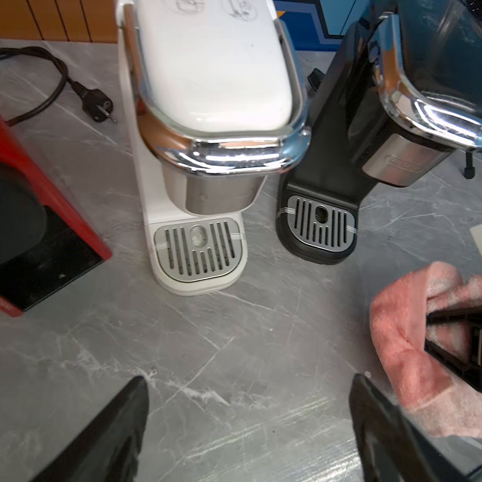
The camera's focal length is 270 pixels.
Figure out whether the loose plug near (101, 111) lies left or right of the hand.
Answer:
left
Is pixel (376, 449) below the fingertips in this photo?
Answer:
yes
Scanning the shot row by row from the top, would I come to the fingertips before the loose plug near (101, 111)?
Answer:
no
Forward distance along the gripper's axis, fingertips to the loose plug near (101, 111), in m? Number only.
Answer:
0.346
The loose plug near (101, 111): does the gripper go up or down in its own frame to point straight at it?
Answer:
up
